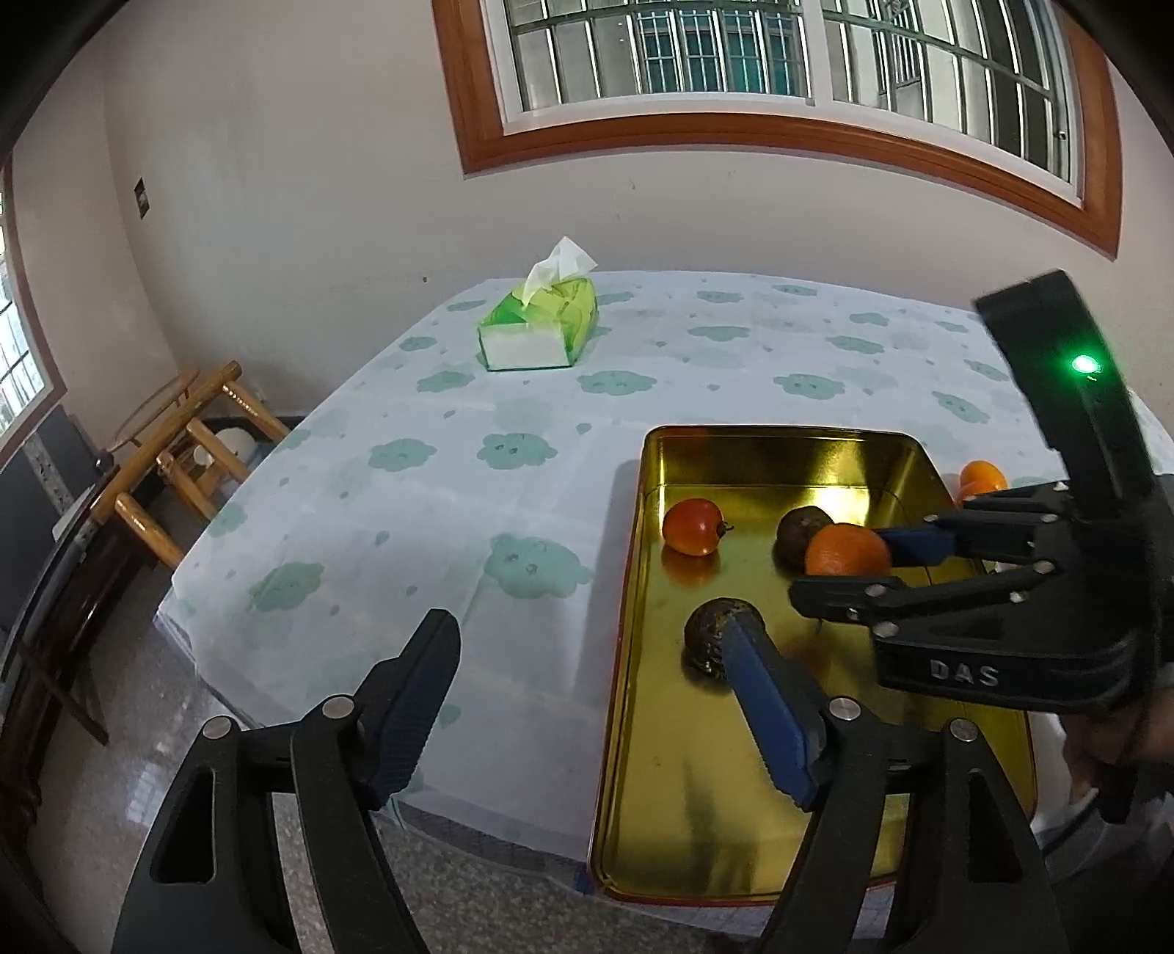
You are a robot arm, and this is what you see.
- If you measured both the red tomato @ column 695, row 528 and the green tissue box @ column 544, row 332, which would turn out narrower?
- the red tomato
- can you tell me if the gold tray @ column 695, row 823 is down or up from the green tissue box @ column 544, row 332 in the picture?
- down
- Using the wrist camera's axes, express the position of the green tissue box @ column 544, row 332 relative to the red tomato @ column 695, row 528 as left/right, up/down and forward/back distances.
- left: 3.9 in, then up: 6.8 in, then forward: 7.1 in
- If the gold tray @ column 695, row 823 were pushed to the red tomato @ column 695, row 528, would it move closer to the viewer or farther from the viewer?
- farther
